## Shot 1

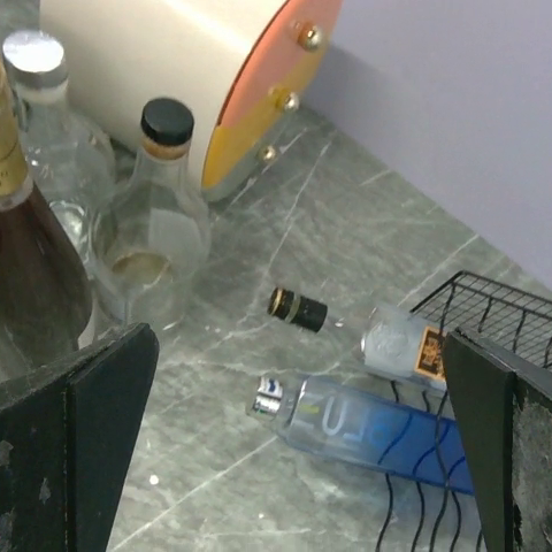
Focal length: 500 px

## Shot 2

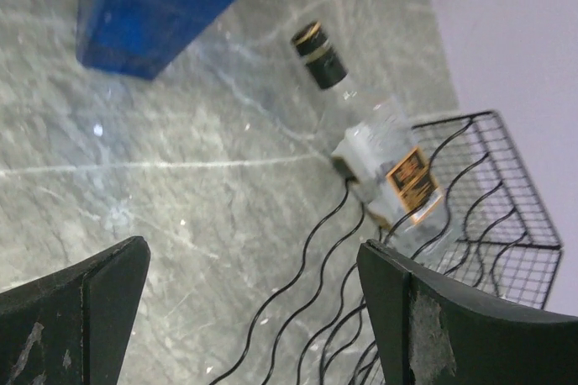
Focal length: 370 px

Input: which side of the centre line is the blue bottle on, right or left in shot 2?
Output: left
